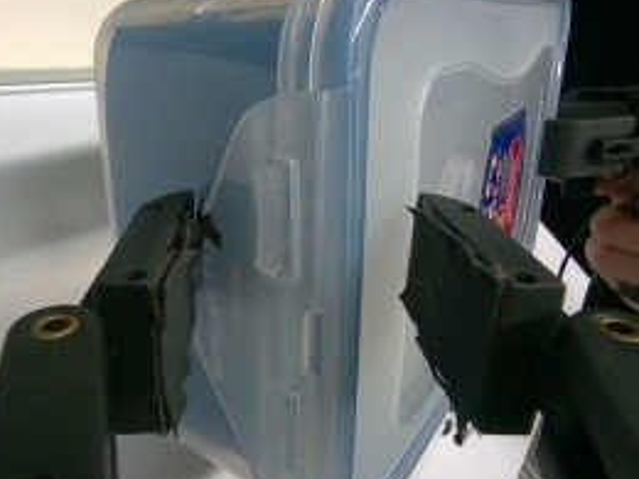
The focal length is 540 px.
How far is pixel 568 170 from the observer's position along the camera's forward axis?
0.229 metres

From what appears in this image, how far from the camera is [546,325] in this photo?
0.080 meters

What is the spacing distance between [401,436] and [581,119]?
5.77 inches

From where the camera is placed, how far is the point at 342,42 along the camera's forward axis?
0.087 metres

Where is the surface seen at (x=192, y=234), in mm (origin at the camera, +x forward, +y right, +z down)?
(103, -25, -1)

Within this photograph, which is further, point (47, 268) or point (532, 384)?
point (47, 268)

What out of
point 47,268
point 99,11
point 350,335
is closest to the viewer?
point 350,335

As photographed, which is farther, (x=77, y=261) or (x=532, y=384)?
(x=77, y=261)

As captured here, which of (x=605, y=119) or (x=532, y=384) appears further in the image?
(x=605, y=119)

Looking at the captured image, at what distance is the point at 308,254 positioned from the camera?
0.097 metres

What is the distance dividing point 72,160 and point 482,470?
25.6 cm

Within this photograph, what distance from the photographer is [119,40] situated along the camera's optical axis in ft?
0.435

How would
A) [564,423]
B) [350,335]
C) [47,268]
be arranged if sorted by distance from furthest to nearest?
1. [47,268]
2. [350,335]
3. [564,423]

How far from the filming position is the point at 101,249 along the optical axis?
0.709 ft

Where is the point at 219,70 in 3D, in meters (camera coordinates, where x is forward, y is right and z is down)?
(0.110, -0.021, -0.036)

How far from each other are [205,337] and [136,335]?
2.27 inches

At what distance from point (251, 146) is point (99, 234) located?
0.481 feet

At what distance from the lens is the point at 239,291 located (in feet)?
0.374

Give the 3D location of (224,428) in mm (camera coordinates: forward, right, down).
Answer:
(143, -26, 51)

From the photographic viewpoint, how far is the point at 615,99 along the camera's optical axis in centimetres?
29.7

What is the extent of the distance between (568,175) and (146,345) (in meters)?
0.203

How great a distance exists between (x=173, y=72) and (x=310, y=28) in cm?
4.8

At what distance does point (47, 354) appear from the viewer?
0.207 feet
